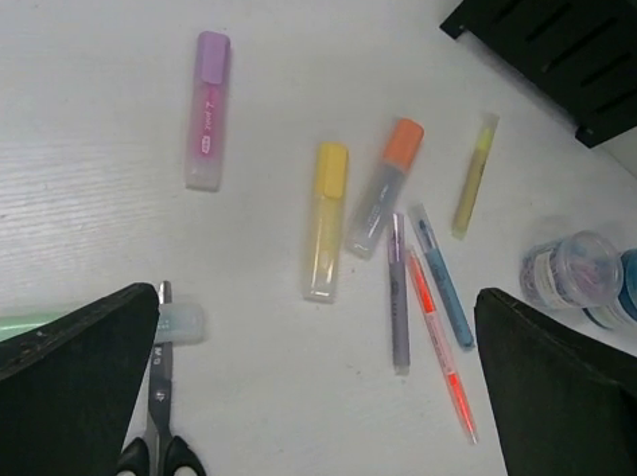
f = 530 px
1. Rejecting the object shown lower in the frame, which of the black-handled scissors or the yellow highlighter at (330, 180) would be chosen?
The yellow highlighter.
2. Using pixel coordinates with the origin at the top-left corner, does the black-handled scissors have a larger x value than the yellow highlighter at (330, 180)?
No.
3. If the gripper moved sideways into the black-handled scissors, which side of the gripper, right or left, would trail behind the contact, as the camera sees it?
Right.
4. Reading the objects left to right like words in a sentence, does the yellow highlighter at (330, 180) come before or after the pink highlighter at (205, 153)?
After.
